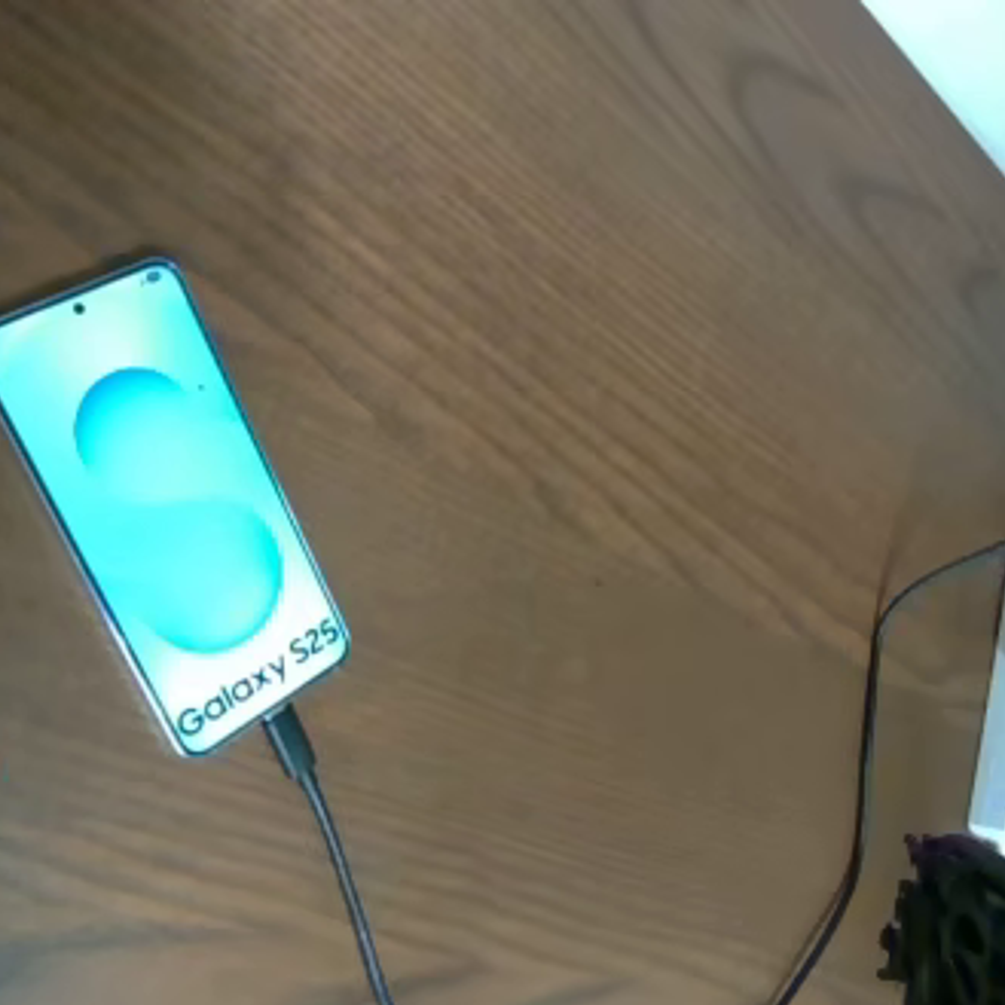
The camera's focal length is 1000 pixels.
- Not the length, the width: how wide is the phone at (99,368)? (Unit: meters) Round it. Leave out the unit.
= 0.07
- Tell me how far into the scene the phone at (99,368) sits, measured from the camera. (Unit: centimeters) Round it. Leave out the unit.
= 30
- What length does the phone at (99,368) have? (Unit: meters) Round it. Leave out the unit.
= 0.14
